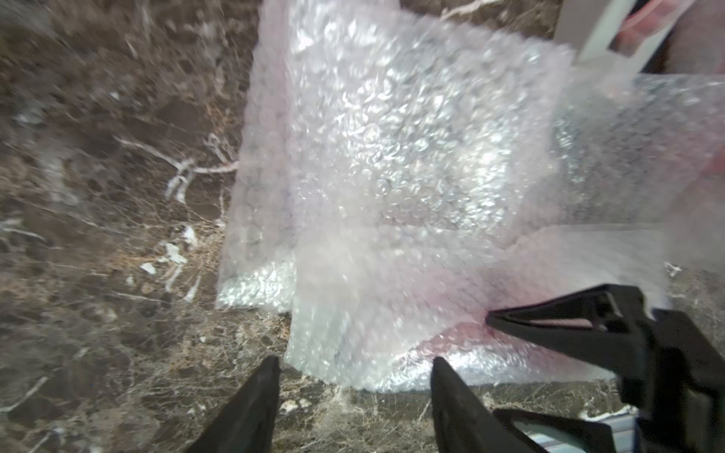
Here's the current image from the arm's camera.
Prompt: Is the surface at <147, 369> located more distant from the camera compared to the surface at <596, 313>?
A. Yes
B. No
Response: A

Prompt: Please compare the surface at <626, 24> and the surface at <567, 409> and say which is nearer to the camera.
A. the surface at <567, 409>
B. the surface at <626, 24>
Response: B

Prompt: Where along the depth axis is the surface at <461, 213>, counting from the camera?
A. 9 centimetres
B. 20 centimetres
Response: B

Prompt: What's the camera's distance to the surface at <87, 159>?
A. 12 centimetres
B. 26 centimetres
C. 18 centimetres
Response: C

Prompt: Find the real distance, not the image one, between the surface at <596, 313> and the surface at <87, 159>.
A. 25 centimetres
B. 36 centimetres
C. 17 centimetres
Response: B

